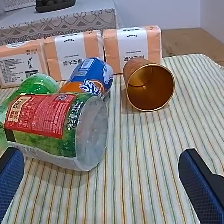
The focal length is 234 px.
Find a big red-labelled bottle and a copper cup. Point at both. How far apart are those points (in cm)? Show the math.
Big red-labelled bottle: at (57, 127), depth ≈ 21.7 cm
Copper cup: at (148, 84), depth ≈ 36.2 cm
Difference in the image plane ≈ 12.4 cm
Depth difference = 36.2 - 21.7 = 14.5 cm
Distance = sqrt(difference in the image plane^2 + depth difference^2) = sqrt(12.4^2 + 14.5^2) = 19.1 cm
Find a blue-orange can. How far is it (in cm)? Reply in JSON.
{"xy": [89, 78], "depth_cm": 33.4}
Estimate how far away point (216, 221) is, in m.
0.065
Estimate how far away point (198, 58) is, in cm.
47.8
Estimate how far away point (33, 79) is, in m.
0.336
